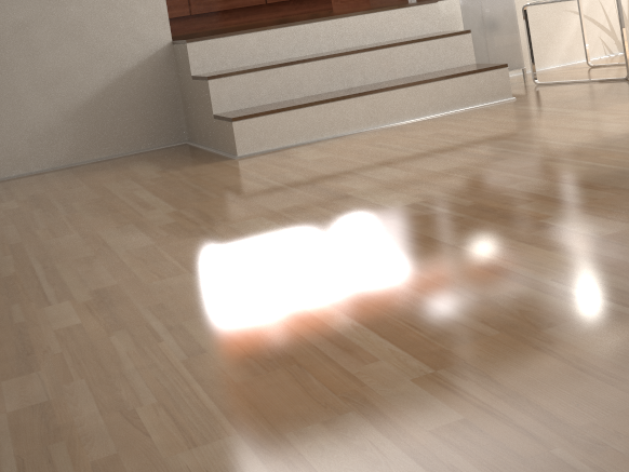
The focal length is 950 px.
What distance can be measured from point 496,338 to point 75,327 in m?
0.80

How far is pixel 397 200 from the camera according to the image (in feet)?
7.91

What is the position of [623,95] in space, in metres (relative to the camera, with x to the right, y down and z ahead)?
(1.16, -0.52, 3.52)

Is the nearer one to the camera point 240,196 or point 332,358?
point 332,358

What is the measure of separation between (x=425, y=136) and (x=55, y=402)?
6.79ft

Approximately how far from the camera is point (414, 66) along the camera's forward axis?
3.98 metres

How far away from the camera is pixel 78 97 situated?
398cm

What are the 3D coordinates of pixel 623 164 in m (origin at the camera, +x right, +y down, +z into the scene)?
(0.78, -0.18, 2.39)

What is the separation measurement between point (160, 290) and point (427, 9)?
8.72 ft

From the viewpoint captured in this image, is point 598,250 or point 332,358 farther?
point 598,250

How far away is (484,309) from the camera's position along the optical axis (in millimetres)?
1560

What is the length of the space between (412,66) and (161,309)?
7.87ft

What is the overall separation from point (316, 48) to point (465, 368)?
2.89m

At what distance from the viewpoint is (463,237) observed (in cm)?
199

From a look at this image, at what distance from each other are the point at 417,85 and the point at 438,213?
160 centimetres

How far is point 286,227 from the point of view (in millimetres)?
2319

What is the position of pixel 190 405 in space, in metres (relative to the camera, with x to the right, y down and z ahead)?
(-0.17, 0.23, 1.39)

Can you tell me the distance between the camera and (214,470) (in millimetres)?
1194

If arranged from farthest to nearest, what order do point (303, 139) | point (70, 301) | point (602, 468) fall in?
point (303, 139) → point (70, 301) → point (602, 468)

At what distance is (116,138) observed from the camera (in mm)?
4068

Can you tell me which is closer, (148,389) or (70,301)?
(148,389)

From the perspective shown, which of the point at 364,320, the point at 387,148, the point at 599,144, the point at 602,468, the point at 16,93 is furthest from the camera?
the point at 16,93

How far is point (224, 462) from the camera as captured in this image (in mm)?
1208
